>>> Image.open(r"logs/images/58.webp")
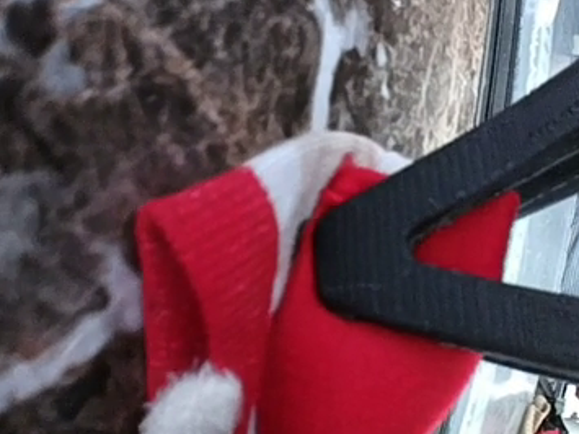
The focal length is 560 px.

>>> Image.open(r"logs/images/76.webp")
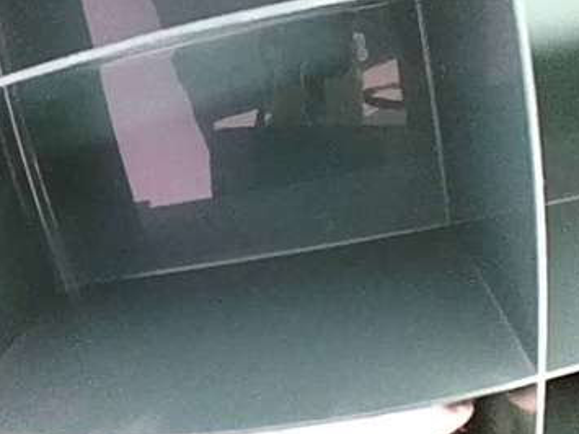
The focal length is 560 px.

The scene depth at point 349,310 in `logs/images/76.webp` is 4.6 inches.
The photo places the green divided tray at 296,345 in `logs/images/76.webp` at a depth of 4.3 inches.
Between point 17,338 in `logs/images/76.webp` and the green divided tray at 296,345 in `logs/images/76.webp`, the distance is 3.0 inches.
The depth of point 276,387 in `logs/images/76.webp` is 3.9 inches.
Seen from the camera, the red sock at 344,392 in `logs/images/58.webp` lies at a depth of 2.9 inches.
